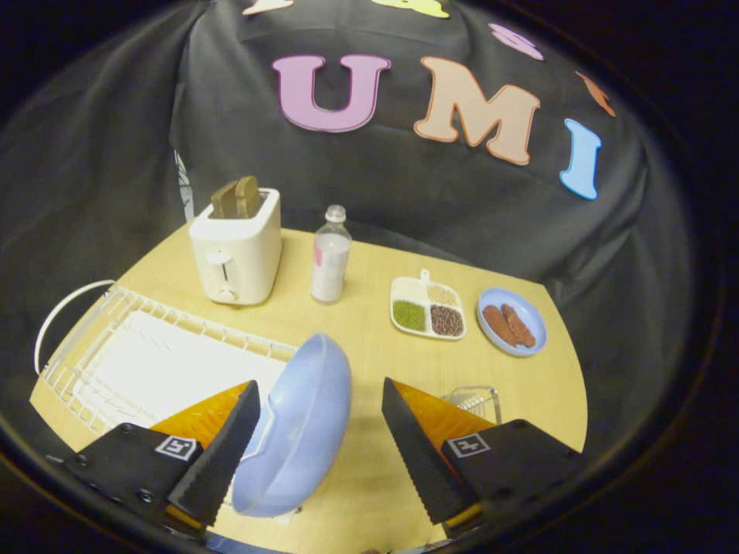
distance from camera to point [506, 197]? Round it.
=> Roughly 62 cm.
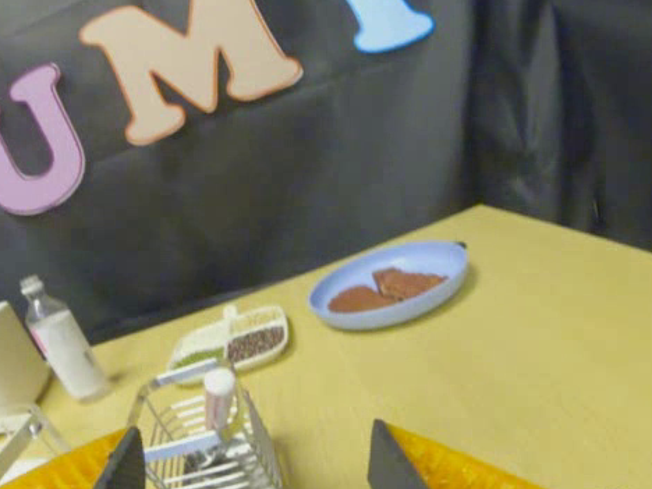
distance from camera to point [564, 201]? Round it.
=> Roughly 81 cm.
